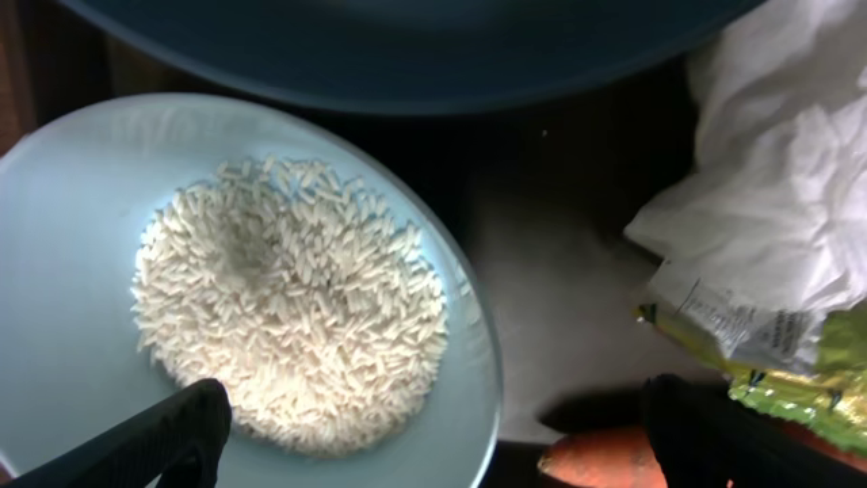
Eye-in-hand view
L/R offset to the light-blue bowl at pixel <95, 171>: Left: 7.9 centimeters.
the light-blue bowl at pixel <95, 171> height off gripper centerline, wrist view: Up: 4.3 centimeters.
